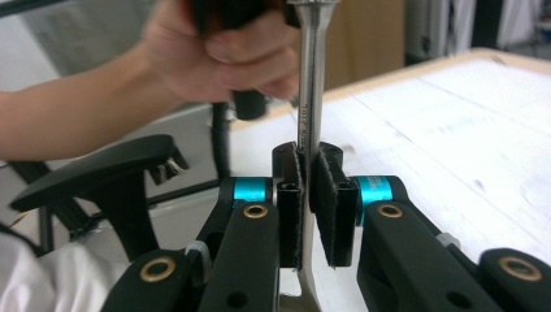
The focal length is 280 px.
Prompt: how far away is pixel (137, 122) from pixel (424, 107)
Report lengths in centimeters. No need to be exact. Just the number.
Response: 41

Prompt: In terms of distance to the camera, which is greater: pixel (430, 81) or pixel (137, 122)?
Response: pixel (430, 81)

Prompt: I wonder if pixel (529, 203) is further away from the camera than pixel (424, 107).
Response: no

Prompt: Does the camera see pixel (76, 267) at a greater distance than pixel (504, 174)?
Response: yes

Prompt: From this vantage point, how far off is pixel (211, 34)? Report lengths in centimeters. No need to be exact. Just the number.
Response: 16

